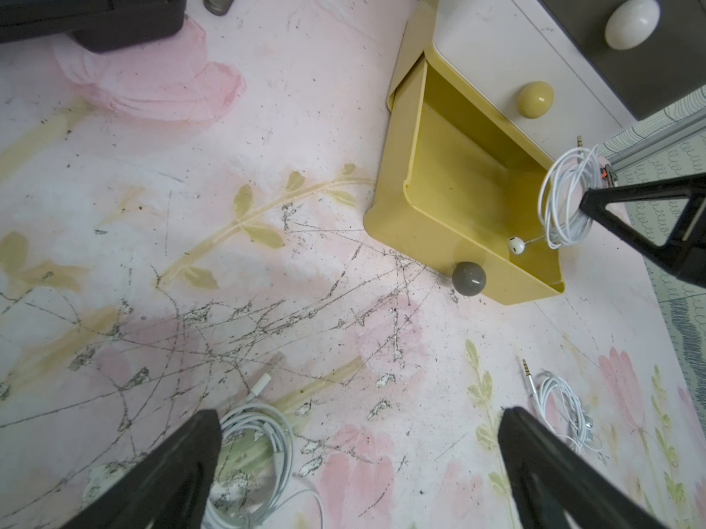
Measured from the camera, the spot at (23, 412) is 13 cm away.
As the crow flies, the spot at (217, 307) to the spot at (253, 369) is 4 cm.
The z-distance from the camera to the spot at (253, 369) is 18 cm.
The picture puts the spot at (185, 488) at a depth of 8 cm.
